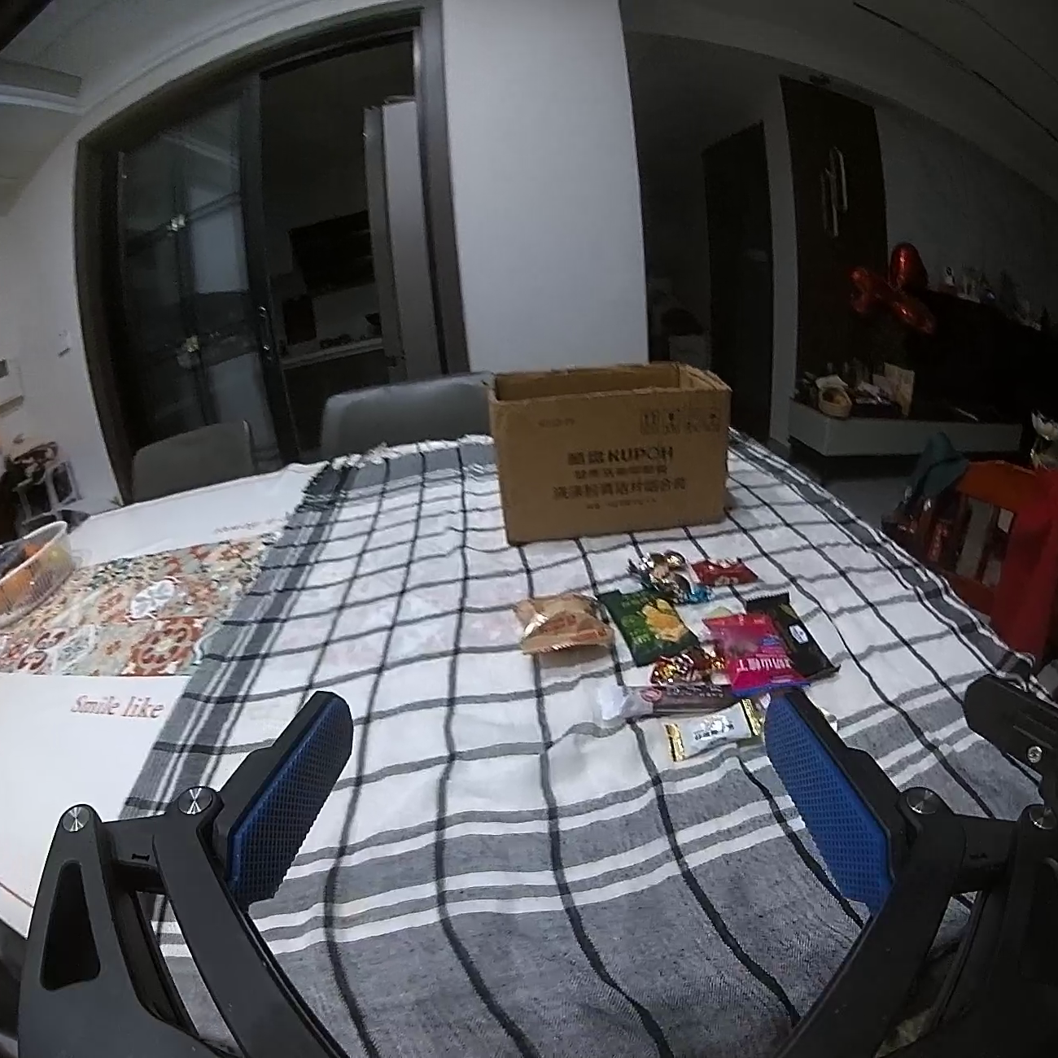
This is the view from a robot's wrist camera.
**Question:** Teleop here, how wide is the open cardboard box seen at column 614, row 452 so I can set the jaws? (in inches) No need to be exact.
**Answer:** 9 inches

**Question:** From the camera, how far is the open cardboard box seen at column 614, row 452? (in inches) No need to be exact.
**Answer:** 18 inches

